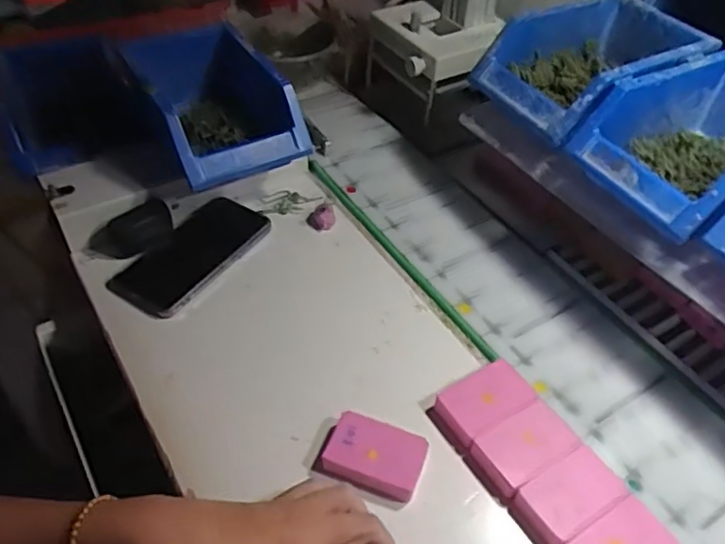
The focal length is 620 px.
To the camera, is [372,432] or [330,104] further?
[330,104]

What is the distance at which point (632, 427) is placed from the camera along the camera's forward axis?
0.476 meters

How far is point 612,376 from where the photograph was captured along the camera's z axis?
51.5 cm

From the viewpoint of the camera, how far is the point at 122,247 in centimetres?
58.1

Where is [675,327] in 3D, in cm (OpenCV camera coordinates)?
(28.0, 4.9, 55.4)

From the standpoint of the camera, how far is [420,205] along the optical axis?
65.1cm

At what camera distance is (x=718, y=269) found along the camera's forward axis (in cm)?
45.7

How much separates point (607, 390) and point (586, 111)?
0.741 feet

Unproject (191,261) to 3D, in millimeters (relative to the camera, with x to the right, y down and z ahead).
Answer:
(-156, -10, 568)

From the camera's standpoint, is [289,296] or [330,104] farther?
[330,104]

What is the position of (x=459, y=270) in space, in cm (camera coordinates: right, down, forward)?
(9.0, -0.1, 58.0)

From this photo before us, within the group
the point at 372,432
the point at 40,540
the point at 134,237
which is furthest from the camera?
the point at 134,237

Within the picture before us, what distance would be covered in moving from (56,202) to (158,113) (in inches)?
4.94

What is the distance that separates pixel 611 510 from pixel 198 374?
0.328 m

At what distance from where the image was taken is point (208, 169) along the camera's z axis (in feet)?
1.833

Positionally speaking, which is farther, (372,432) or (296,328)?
(296,328)

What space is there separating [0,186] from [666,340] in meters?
0.749

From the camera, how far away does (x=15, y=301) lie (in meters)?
0.827

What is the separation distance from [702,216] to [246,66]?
0.447m

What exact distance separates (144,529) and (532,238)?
17.36 inches

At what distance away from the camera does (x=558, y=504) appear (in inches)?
16.41

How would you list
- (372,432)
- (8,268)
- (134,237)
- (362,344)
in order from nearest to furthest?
(372,432) → (362,344) → (134,237) → (8,268)

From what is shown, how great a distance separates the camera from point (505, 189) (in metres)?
0.667
